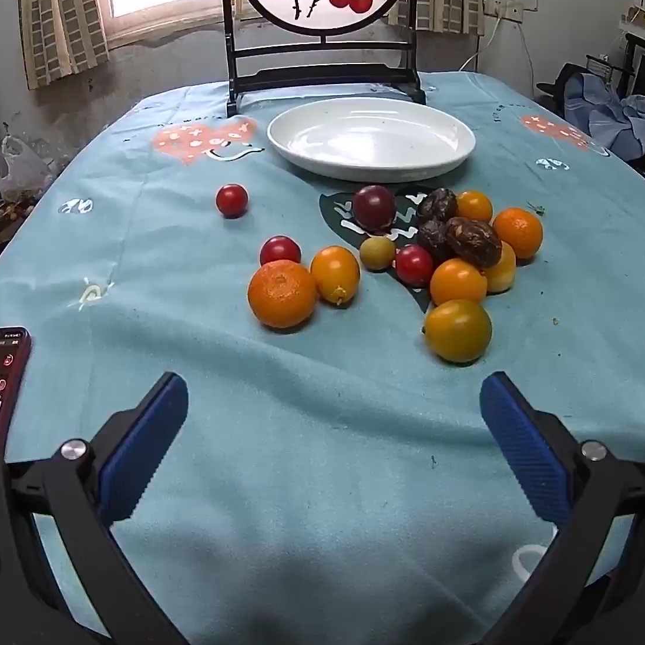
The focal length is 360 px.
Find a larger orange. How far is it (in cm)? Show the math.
Pixel: (281, 292)
Edges: (250, 306), (314, 281)
Size in pixels = √((314 − 250)² + (306 − 281)²) = 69 px
Real size ≈ 4.4 cm
Depth = focal length × real size ÷ size in pixels = 360 × 4.4 ÷ 69 = 23.0 cm
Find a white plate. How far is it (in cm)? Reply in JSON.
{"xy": [343, 138], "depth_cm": 45.5}
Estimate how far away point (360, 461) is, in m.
0.163
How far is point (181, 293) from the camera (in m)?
0.258
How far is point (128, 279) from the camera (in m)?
0.269
